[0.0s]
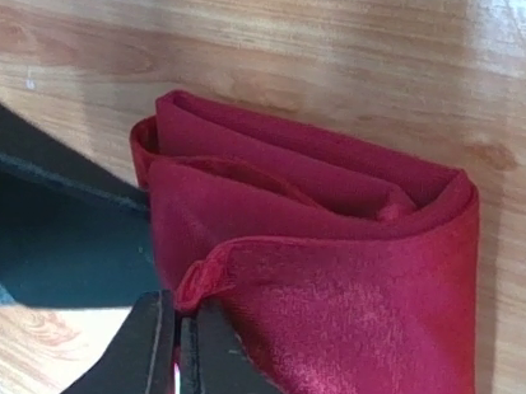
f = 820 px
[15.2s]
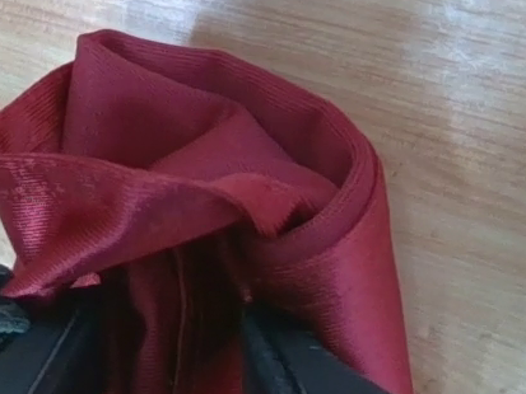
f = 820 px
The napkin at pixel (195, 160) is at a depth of 0.127 meters.
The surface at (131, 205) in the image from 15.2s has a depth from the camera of 0.115 meters.
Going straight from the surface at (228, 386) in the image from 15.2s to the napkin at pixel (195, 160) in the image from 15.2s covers 0.039 meters.
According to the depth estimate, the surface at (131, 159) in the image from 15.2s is 0.137 meters from the camera.
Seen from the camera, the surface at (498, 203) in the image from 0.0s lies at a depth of 0.156 meters.
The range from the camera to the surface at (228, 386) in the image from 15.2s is 0.138 meters.
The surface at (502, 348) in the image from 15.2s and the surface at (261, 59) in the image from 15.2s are 0.063 meters apart.
